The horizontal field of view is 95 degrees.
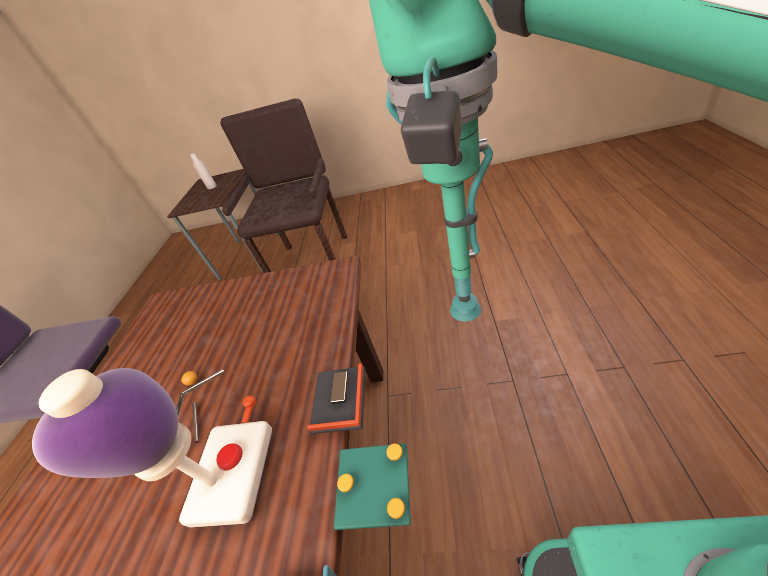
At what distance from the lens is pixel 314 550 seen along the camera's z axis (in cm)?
70.5

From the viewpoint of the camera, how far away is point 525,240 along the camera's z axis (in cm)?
232.3

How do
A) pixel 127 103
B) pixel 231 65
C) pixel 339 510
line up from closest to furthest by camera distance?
1. pixel 339 510
2. pixel 231 65
3. pixel 127 103

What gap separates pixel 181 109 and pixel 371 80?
1.558 metres

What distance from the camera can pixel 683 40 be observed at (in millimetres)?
133

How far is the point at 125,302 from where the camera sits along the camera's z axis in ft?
9.493

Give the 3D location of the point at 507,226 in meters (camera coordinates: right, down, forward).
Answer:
(0.871, -0.434, 2.473)

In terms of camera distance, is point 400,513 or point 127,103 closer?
point 400,513

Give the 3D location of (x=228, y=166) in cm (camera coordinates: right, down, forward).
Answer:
(-140.5, -109.8, 316.6)

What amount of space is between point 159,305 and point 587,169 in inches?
119.03

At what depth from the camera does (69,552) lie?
0.813 metres

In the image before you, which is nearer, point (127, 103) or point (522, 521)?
point (522, 521)

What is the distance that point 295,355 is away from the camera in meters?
1.091

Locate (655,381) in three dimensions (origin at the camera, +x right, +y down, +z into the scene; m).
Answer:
(1.154, 0.398, 1.490)

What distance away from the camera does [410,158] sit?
172 millimetres

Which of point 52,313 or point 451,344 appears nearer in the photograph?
point 451,344

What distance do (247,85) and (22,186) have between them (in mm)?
1675

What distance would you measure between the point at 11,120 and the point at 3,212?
0.667m

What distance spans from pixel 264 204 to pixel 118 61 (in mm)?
1656

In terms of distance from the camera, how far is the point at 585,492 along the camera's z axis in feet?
4.160

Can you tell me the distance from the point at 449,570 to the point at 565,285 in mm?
1483

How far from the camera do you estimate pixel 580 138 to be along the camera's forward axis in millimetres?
3006

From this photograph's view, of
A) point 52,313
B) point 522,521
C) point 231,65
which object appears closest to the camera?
point 522,521
